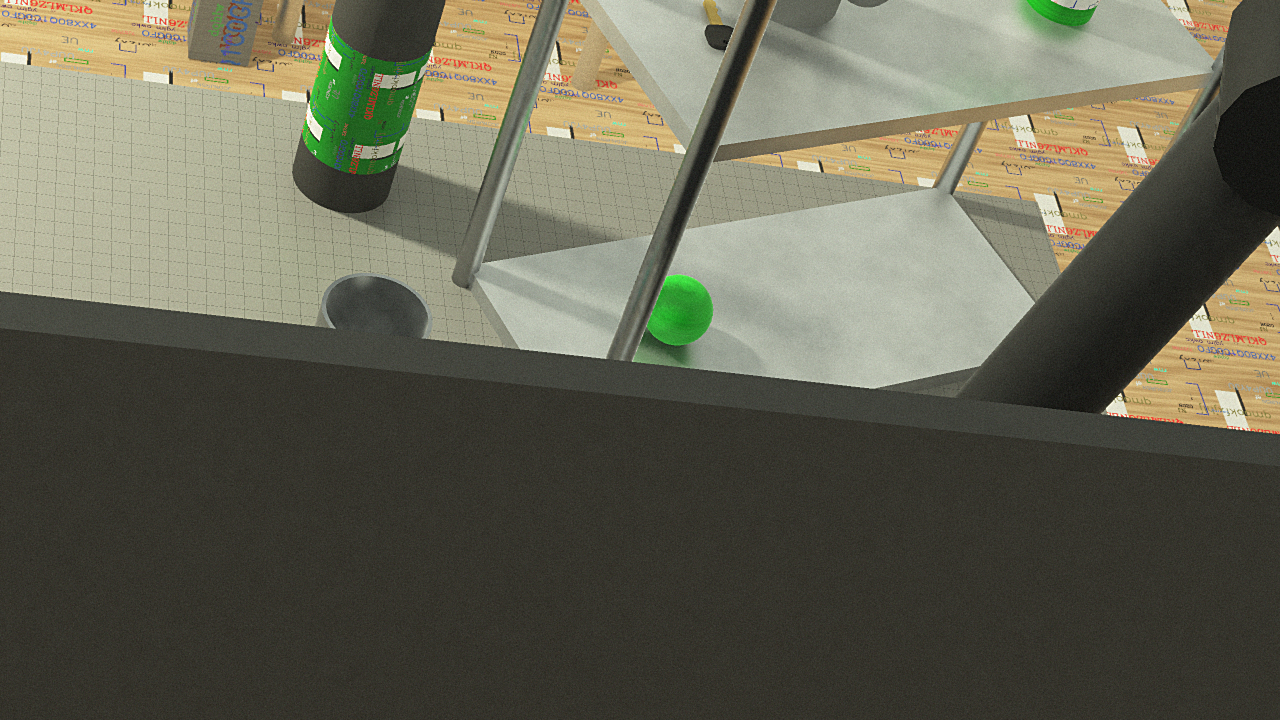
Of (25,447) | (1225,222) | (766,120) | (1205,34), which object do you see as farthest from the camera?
(1205,34)

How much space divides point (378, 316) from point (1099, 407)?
0.521 metres

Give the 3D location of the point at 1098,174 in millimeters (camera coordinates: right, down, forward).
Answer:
(608, -246, 3573)

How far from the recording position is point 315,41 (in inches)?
130.15

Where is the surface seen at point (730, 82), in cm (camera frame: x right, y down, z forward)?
(5.6, -17.1, 166.3)

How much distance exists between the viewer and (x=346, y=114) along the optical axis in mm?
1967

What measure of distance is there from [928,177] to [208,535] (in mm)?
2417

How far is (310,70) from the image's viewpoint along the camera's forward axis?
3264 mm

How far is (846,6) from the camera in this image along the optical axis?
6.125 feet

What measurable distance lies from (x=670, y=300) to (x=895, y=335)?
0.212 meters

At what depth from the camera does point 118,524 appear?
1118mm

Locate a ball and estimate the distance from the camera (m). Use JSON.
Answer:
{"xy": [681, 311], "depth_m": 1.972}

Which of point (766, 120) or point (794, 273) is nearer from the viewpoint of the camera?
point (766, 120)

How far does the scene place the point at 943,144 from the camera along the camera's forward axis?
3.523 metres

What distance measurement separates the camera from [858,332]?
2.079 meters

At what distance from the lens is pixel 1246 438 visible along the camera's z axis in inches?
46.96

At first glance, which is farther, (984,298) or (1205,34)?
(1205,34)

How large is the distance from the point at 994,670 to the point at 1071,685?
1.70 inches
